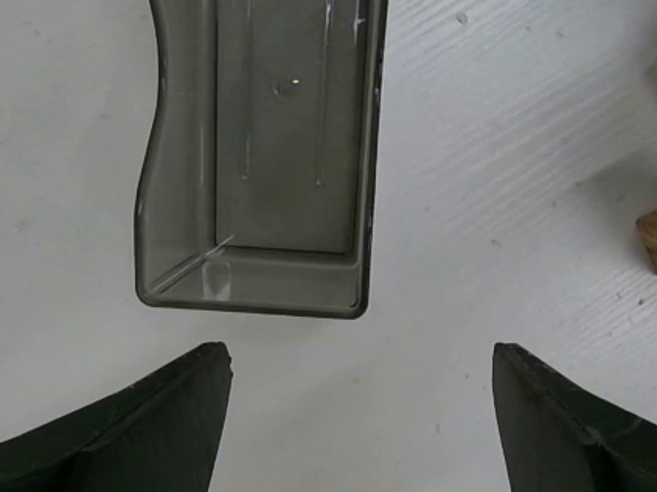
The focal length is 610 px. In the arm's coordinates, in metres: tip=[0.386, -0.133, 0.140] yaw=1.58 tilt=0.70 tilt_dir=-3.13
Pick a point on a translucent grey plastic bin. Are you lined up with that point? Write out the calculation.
Translucent grey plastic bin: at (253, 218)
Spot straight below the gripper: (368, 273)
Gap right in the picture ≈ -0.050 m
Gap up in the picture ≈ 0.024 m
Picture right, in the arm's axes = (cos(yaw), sin(yaw)) = (cos(1.58), sin(1.58)) = (-0.009, 1.000)
Picture up, in the arm's axes = (-sin(yaw), cos(yaw)) = (-1.000, -0.009)
Move = gap right * picture right + gap up * picture up = -0.050 * (-0.009, 1.000) + 0.024 * (-1.000, -0.009) = (-0.024, -0.050) m
Goal = tip + move = (0.386, -0.133) + (-0.024, -0.050) = (0.362, -0.183) m
Distance to move = sqrt((-0.024)^2 + (-0.050)^2) = 0.055 m
Lined up (within 0.02 m)? 0.055 >= 0.02, so no
